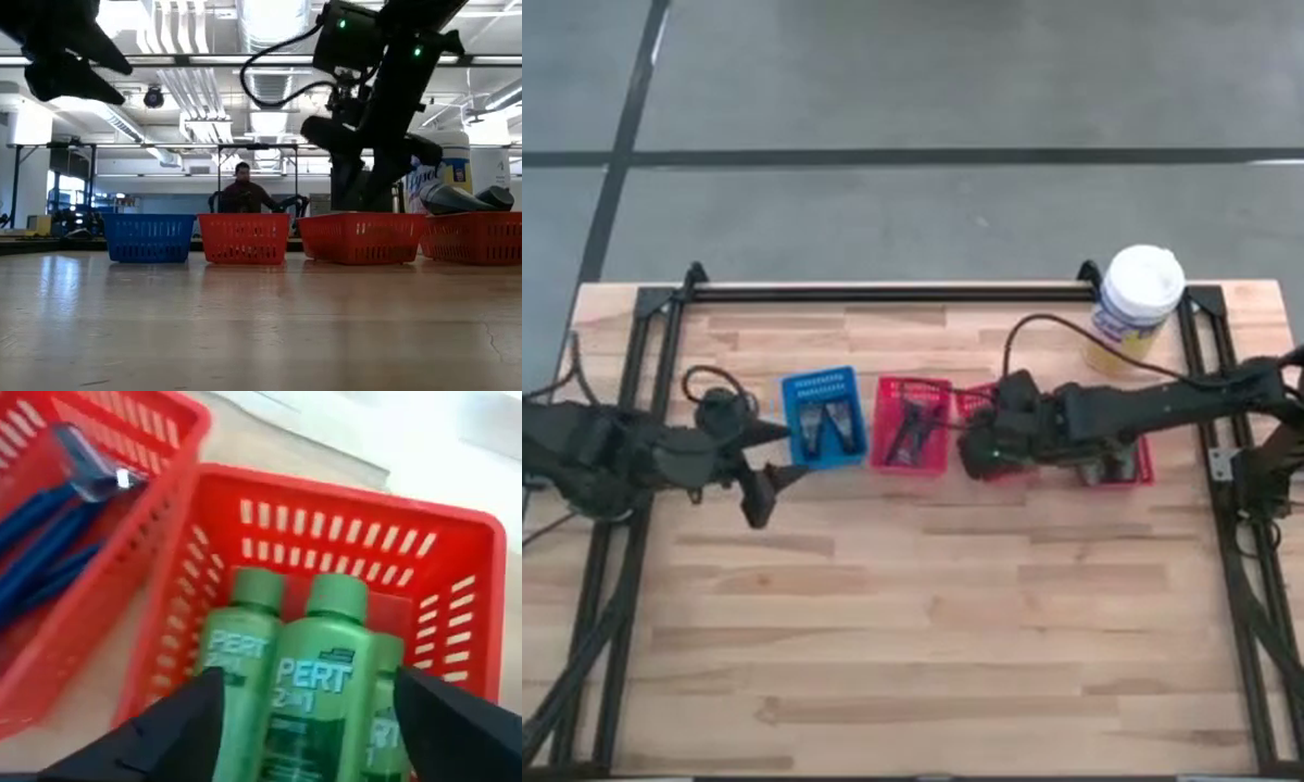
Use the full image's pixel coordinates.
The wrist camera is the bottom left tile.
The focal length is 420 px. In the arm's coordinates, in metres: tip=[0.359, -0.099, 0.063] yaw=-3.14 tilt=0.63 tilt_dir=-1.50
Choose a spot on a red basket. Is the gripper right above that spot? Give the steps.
Red basket: at (358, 500)
Going straight down, the gripper lands at: (313, 700)
Error right in the picture ≈ 0.016 m
Error up in the picture ≈ 0.069 m
Picture right, in the arm's axes = (cos(yaw), sin(yaw)) = (cos(-3.14), sin(-3.14)) = (-1.000, -0.002)
Picture up, in the arm's axes = (-sin(yaw), cos(yaw)) = (0.002, -1.000)
Move = error right · picture right + error up · picture up = 0.016 · (-1.000, -0.002) + 0.069 · (0.002, -1.000) = (-0.016, -0.069) m
Target = tip + move = (0.359, -0.099) + (-0.016, -0.069) = (0.343, -0.168) m
Distance to move = √((-0.016)² + (-0.069)²) = 0.071 m
Lined up (within 0.02 m)? 0.071 ≥ 0.02, so no
